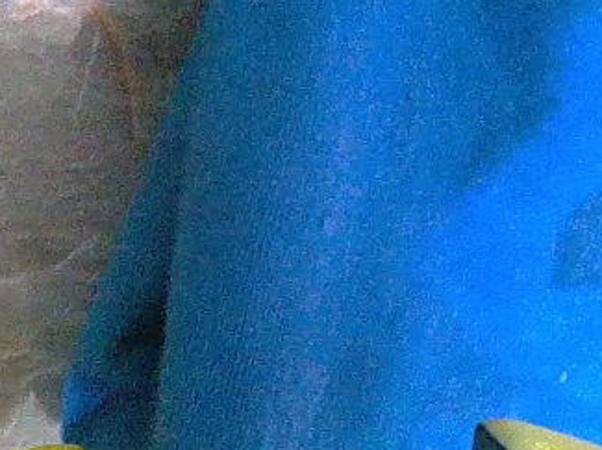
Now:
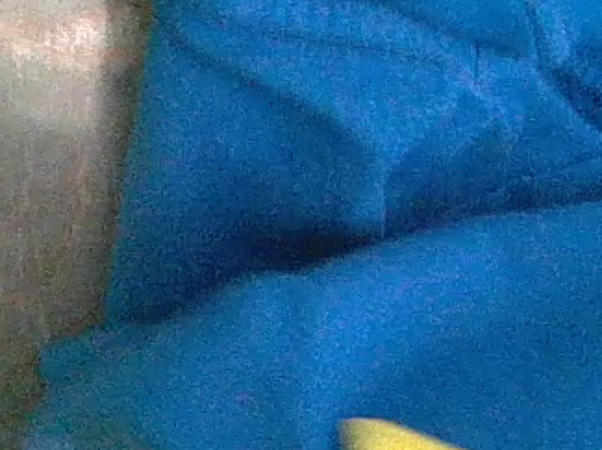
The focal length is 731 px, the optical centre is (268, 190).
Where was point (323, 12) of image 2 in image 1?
out of view
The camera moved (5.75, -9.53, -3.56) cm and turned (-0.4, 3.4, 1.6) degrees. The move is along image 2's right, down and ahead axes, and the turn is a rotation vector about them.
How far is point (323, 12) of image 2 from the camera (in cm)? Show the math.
Same point in image 1: out of view, so can't triangulate
Depth by eye ≈ 12.7 cm
